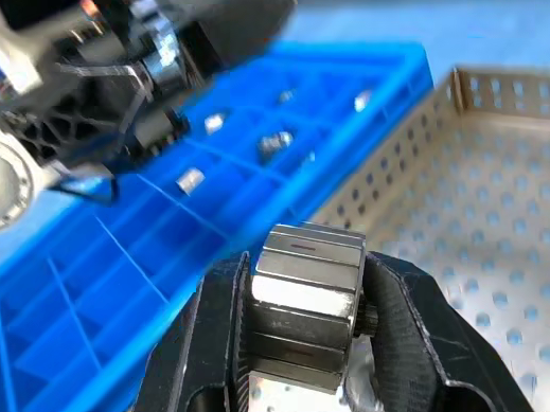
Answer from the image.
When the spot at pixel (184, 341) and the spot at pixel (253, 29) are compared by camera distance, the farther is the spot at pixel (253, 29).
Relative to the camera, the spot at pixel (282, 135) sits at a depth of 35 centimetres.
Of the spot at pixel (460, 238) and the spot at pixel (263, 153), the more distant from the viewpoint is the spot at pixel (263, 153).
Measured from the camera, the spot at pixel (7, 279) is 35 centimetres away.
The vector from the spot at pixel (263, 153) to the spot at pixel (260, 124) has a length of 5 centimetres.
